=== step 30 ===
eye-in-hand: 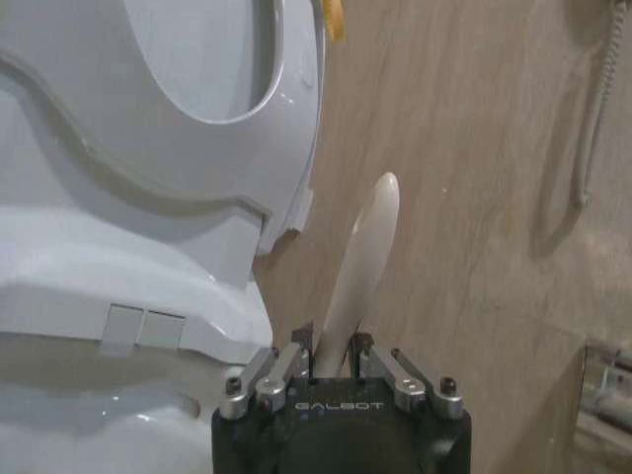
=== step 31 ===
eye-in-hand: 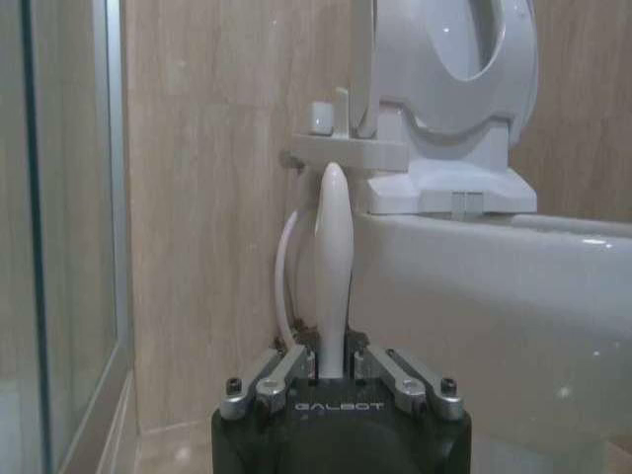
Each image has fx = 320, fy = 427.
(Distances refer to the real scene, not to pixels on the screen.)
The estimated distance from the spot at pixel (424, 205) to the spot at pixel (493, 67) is 10.6 inches.
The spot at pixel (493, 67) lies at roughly 24.4 inches from the camera.
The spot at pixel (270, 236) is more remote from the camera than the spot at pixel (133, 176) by 5.6 inches.
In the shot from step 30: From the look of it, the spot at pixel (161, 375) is 13.2 inches from the camera.
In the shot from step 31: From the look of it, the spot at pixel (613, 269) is 11.1 inches from the camera.
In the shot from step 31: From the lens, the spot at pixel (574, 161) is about 34.0 inches away.
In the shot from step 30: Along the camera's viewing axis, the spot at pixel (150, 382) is 13.2 inches out.
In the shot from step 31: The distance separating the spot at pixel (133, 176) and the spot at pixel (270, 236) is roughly 12.8 inches.
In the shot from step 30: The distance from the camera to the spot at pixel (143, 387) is 13.1 inches.
